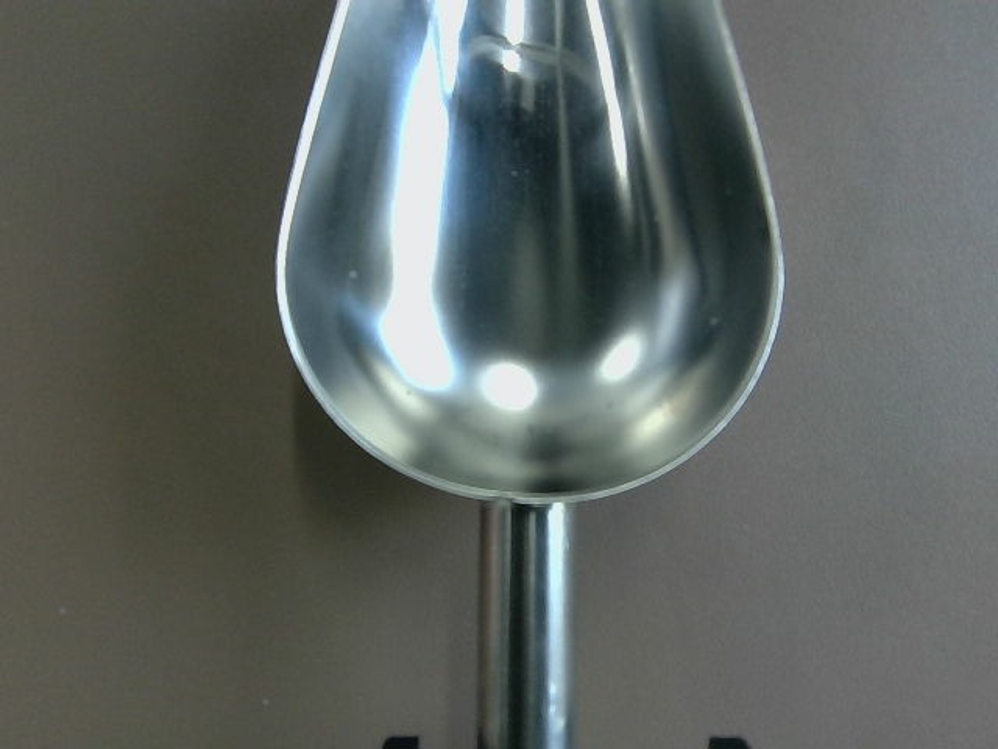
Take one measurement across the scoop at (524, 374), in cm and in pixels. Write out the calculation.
Physical span: about 10.1 cm
Edges: (303, 374), (758, 374)
Span in the image = 758 - 303 = 455 px
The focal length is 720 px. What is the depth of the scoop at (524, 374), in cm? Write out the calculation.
Distance = focal length * physical span / span in the image = 720 * 10.1 / 455 = 16.0 cm
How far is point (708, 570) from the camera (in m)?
0.18
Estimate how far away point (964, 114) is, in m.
0.18
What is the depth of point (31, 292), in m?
0.18
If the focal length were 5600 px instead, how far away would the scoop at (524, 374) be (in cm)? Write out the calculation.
Distance = focal length * physical span / span in the image = 5600 * 10.1 / 455 = 124.3 cm
